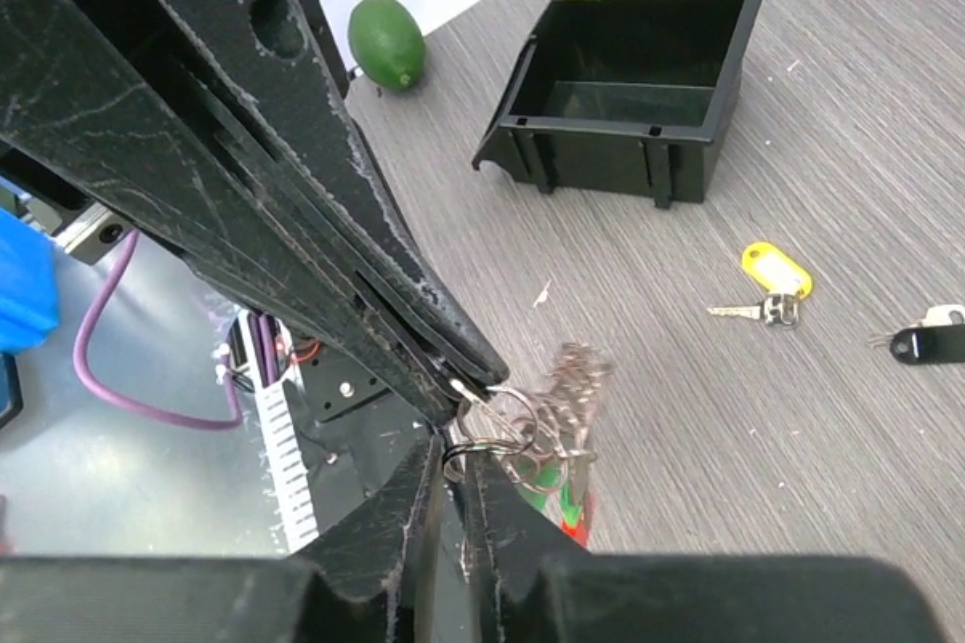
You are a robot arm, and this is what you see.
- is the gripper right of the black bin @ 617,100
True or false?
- False.
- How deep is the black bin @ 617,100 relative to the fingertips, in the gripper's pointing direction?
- 401 mm.
